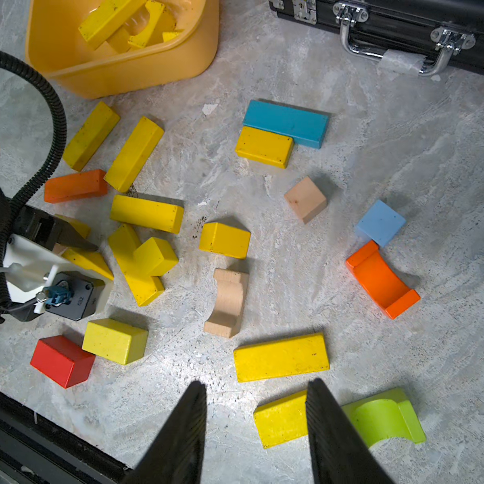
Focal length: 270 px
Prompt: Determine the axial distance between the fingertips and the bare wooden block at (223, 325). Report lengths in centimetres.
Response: I'd say 14.3 cm.

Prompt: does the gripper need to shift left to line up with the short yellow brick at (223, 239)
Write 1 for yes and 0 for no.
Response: 1

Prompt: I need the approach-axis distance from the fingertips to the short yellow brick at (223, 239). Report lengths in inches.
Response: The short yellow brick at (223, 239): 7.6 in.

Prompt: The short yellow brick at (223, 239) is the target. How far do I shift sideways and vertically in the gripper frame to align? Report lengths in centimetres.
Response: The gripper should go 2.8 cm left and 4.0 cm down.

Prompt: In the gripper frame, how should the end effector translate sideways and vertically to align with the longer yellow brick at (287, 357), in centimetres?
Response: Move 3.7 cm right and 12.3 cm down.

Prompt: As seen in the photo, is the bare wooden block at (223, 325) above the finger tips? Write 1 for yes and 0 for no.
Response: 1.

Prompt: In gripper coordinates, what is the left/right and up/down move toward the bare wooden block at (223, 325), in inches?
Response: Aligning the claw with the bare wooden block at (223, 325) in the gripper frame takes 1.0 in left and 4.1 in down.

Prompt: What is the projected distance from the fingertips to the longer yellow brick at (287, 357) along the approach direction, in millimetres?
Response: Something like 125 mm.

